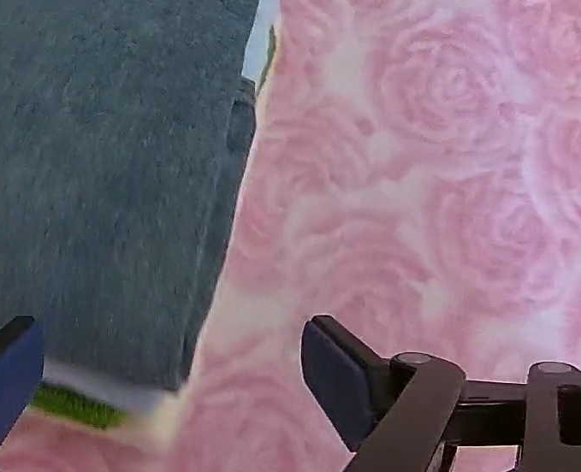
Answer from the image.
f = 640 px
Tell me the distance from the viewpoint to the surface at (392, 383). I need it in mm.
103 mm.
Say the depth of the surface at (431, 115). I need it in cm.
46 cm.
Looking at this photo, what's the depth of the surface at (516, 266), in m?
0.42 m.
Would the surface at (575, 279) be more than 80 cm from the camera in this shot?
No.
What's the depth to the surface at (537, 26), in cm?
50 cm.
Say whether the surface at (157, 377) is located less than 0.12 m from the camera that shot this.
No.
